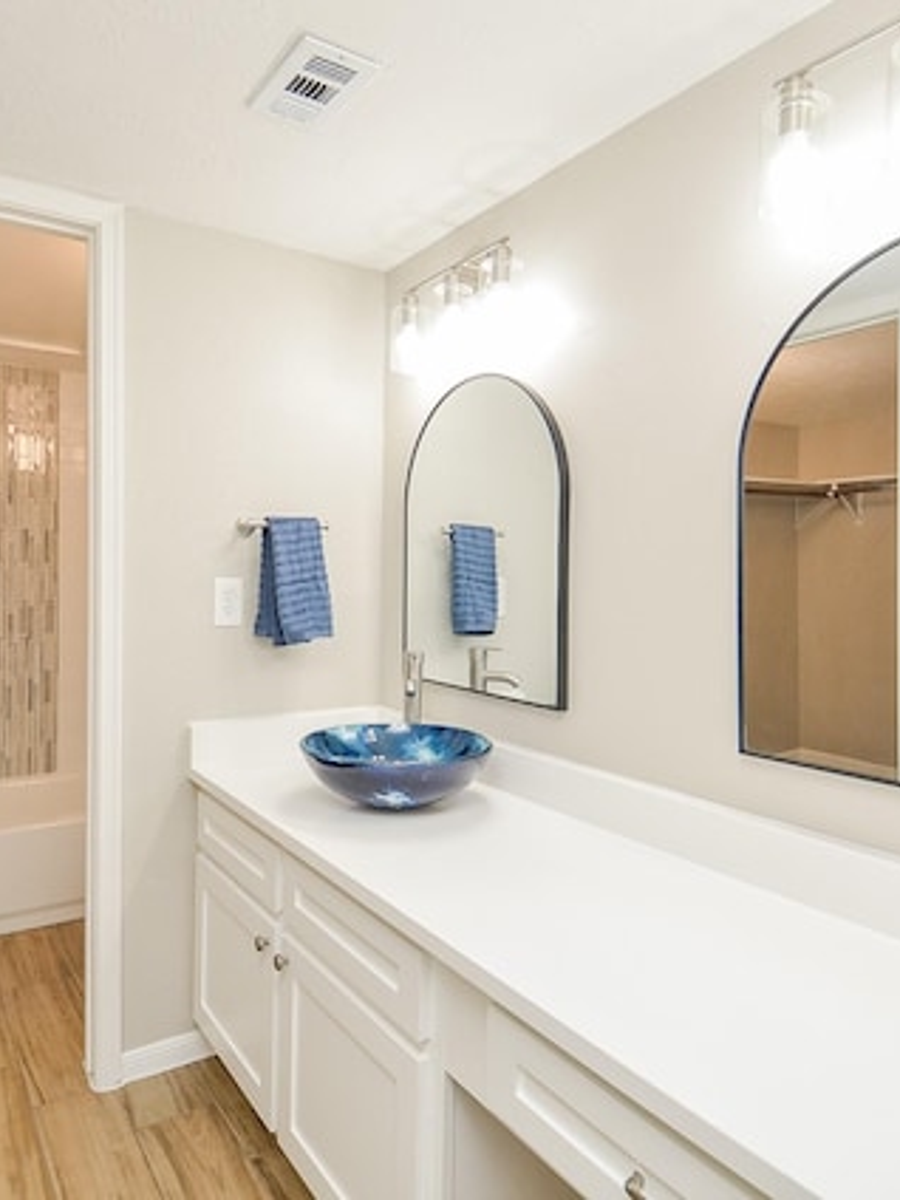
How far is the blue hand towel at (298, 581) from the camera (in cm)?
219.1
